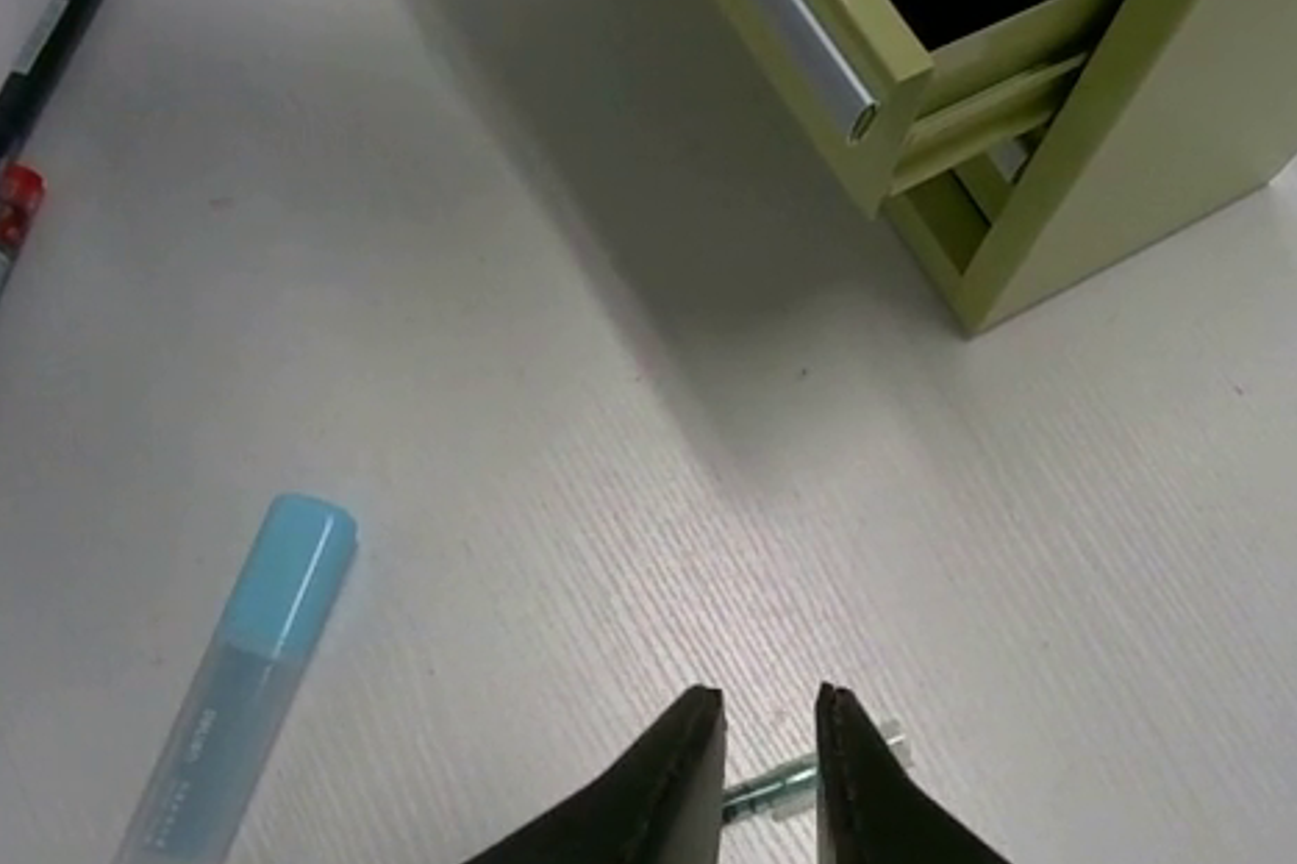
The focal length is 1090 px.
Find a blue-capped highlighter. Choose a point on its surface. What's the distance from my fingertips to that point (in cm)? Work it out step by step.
Where the fingertips would meet: pixel (768, 715), depth ≈ 14.9 cm
Blue-capped highlighter: pixel (248, 676), depth ≈ 28.8 cm
Ahead = object depth - fingertip depth = 28.8 - 14.9 = 13.9 cm
Right of the fingertips ≈ -14.4 cm
Down from the fingertips ≈ 0.5 cm
Distance = √(ahead² + right² + down²) = √(13.9² + (-14.4)² + 0.5²) = 20.0 cm
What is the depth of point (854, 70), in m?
0.23
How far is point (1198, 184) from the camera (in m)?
0.36
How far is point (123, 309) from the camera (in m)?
0.32
